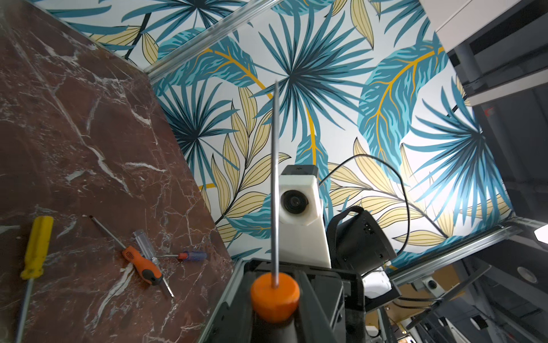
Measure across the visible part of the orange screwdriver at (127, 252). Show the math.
True size ≈ 15.7 cm
Edge pixels: (88, 216), (160, 282)
Apparent size = √((160 − 88)² + (282 − 216)²) = 98 px
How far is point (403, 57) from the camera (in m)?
0.641
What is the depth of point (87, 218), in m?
0.303
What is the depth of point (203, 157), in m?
0.733
